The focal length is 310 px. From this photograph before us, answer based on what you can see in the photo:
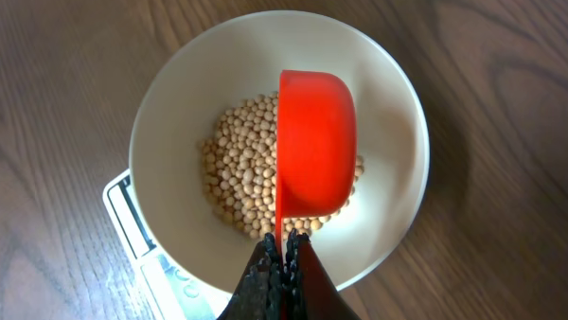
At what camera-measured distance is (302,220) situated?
21.7 cm

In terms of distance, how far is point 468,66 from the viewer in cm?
27.5

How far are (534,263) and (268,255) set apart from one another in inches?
9.84

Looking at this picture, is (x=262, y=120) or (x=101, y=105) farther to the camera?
(x=101, y=105)

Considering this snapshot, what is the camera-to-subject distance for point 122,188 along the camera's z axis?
10.34 inches

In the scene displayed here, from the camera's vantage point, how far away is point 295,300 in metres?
0.065

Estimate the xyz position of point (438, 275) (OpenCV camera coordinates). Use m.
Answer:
(0.120, 0.089, 0.242)

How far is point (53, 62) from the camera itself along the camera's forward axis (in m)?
0.319

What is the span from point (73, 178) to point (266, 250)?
27.8 cm

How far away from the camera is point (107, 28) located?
321 millimetres

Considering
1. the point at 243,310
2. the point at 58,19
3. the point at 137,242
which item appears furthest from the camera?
the point at 58,19

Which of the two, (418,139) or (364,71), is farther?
(364,71)

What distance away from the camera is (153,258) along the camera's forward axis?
0.812 feet

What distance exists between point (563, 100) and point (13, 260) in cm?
50.4

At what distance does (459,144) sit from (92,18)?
39.2cm

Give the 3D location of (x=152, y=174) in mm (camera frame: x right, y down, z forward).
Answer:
(-81, 9, 188)

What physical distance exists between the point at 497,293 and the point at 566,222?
0.077 meters

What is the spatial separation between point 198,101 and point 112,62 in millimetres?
161

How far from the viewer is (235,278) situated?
0.167 m

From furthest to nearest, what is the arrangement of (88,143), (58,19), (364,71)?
(58,19) > (88,143) > (364,71)

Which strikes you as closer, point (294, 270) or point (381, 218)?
point (294, 270)

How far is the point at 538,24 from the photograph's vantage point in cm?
27.8

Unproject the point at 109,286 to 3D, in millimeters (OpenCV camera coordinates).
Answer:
(-152, 110, 262)
